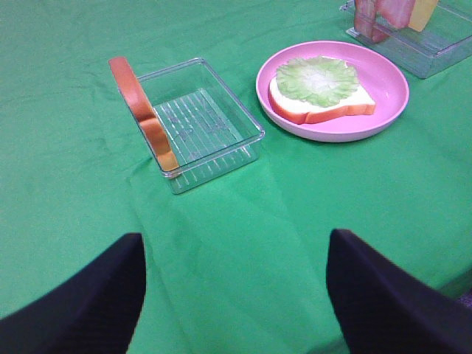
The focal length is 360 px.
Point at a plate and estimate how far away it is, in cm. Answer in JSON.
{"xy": [380, 77], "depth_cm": 54.7}
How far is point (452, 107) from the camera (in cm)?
51.9
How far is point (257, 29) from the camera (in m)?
0.685
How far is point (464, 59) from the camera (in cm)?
58.9
